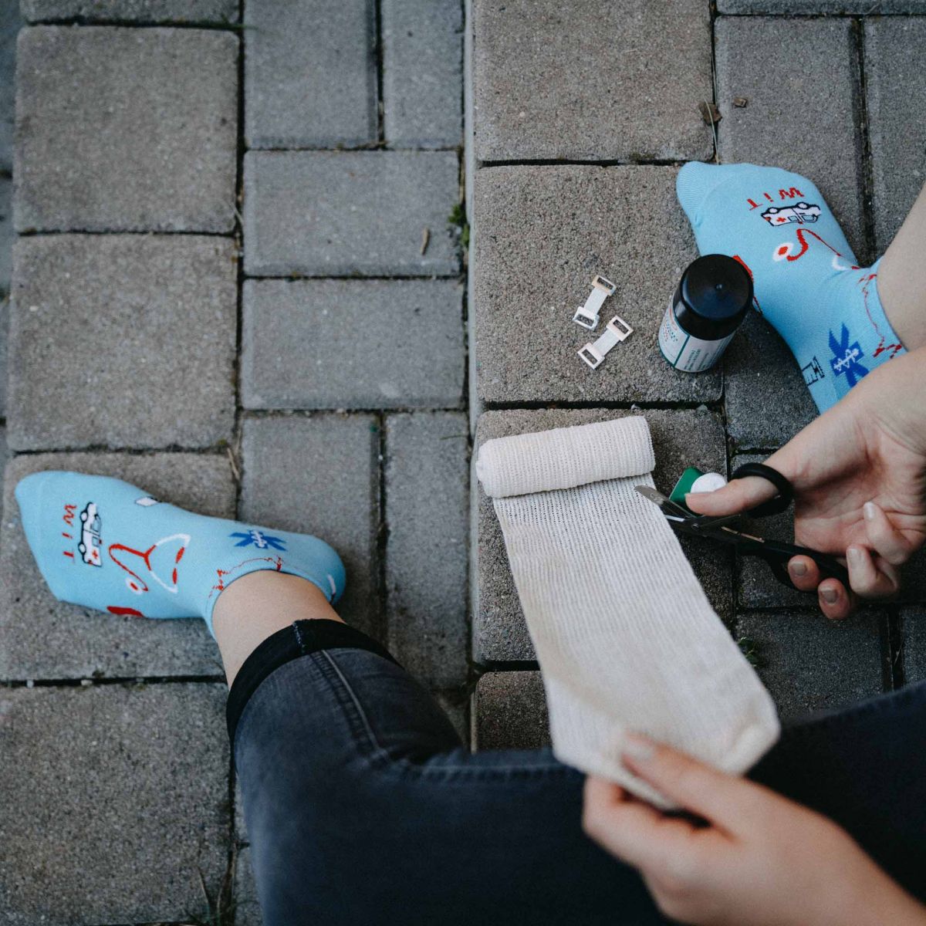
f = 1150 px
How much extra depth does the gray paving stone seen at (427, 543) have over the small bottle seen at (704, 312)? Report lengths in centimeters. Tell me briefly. Roughly 12.7 cm.
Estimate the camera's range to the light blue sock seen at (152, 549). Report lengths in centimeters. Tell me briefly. The depth is 81.2 cm.
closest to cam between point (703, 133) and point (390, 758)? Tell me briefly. The nearer one is point (390, 758).
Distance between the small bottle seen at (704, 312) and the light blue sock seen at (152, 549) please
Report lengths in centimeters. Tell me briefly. It comes to 41.4 cm.
